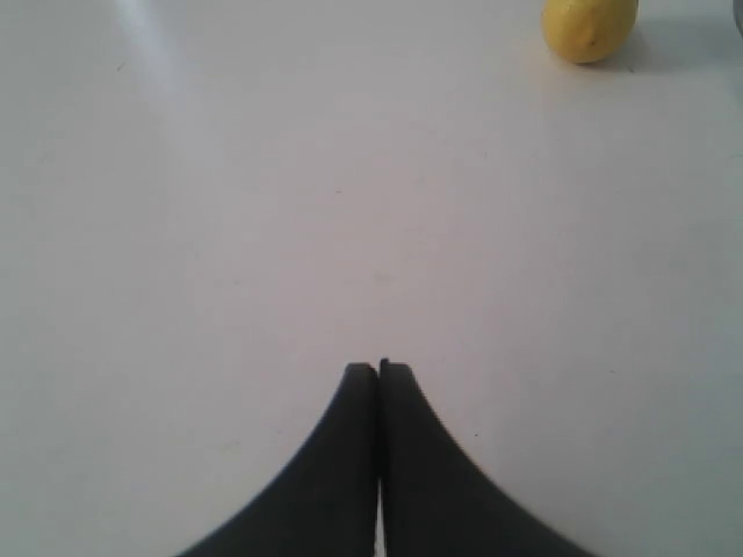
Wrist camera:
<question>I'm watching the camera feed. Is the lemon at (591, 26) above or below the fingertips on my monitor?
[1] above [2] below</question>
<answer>1</answer>
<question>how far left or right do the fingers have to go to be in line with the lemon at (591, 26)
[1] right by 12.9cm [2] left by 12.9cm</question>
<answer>1</answer>
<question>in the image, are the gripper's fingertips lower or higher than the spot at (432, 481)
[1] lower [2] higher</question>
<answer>2</answer>
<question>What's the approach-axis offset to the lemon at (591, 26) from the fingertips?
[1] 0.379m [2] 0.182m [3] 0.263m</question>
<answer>3</answer>
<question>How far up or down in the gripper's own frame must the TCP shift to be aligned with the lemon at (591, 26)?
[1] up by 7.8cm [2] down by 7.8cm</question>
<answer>1</answer>
